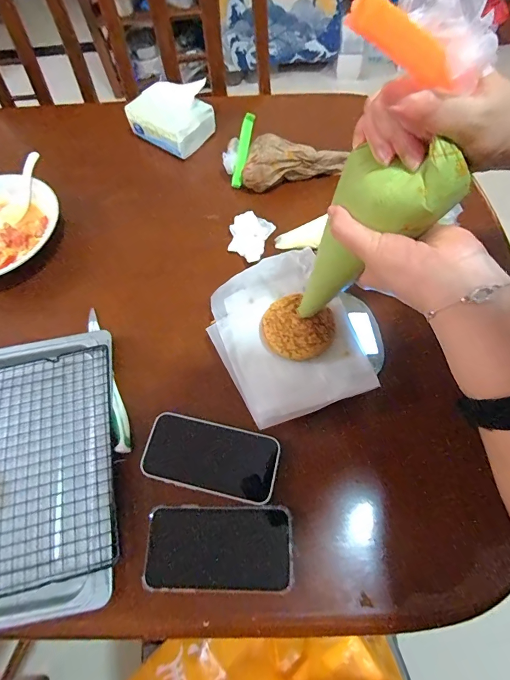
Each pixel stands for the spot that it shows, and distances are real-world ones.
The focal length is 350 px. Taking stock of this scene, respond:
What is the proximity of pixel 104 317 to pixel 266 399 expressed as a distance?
10.91 inches

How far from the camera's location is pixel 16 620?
34.6 cm

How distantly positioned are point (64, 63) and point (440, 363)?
279.4 cm

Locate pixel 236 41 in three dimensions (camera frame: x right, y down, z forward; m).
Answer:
(-0.094, -1.490, 1.750)

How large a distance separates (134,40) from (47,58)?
2.415 ft

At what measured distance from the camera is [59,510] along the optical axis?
38.0 cm

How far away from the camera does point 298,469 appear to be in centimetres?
39.6

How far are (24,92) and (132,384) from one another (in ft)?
2.98

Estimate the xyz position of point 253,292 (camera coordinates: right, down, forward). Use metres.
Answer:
(-0.002, -0.061, 0.452)

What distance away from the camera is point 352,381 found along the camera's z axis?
39.1cm

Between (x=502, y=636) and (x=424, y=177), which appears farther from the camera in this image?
(x=502, y=636)

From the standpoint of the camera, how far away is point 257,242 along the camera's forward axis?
52.2 cm

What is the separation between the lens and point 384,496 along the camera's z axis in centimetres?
38.6

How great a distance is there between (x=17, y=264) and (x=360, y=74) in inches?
79.38

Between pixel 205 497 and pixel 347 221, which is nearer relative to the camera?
pixel 347 221

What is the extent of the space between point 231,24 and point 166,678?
2.32 meters

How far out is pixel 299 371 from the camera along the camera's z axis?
1.323ft

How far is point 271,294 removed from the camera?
0.45 meters

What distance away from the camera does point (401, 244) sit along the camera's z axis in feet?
0.81

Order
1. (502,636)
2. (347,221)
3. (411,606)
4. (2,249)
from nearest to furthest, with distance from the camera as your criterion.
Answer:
(347,221) < (411,606) < (502,636) < (2,249)

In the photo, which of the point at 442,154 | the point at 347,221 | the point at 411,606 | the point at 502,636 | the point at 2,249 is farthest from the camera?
the point at 2,249

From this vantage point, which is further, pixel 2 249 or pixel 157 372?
pixel 2 249

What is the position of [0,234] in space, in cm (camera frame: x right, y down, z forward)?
(-38.3, -15.8, 52.9)
